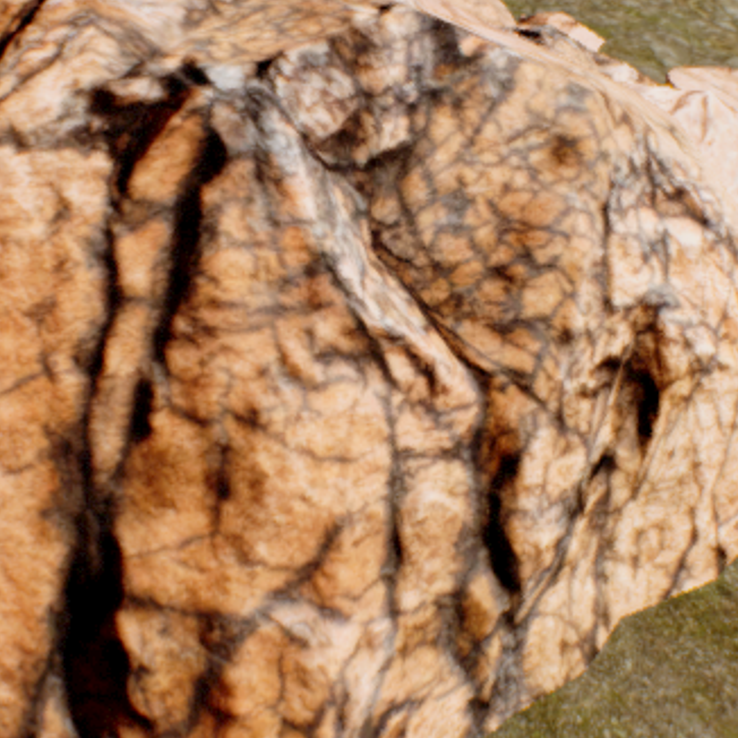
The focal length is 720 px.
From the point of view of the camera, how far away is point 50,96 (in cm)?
817

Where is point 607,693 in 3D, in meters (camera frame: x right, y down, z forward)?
(2.99, 3.93, 9.34)

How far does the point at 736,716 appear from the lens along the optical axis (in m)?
9.01

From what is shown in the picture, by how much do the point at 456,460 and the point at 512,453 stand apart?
2.10 feet

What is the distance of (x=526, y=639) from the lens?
9161mm

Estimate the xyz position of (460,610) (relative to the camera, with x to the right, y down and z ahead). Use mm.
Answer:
(1078, 2646, 8553)

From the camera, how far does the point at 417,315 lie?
8.25 metres

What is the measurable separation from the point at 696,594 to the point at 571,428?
3889 millimetres

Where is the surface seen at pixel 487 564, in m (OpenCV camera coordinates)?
(1.38, 2.14, 8.43)

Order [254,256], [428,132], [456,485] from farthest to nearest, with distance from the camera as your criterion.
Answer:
[428,132] > [456,485] > [254,256]

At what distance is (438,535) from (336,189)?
4.07 m

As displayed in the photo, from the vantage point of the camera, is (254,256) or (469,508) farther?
(469,508)

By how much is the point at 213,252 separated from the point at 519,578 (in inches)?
194

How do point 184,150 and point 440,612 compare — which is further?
point 440,612

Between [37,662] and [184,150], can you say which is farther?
[37,662]

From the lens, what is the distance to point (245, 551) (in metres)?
7.94

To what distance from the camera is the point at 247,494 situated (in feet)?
25.8

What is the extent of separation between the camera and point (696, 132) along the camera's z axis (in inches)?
587

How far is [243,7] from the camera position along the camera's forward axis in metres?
9.48

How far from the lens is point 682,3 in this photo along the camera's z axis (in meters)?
26.7

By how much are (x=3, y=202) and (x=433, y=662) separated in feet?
22.8

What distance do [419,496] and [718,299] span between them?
192 inches

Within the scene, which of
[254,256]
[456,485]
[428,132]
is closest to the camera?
[254,256]
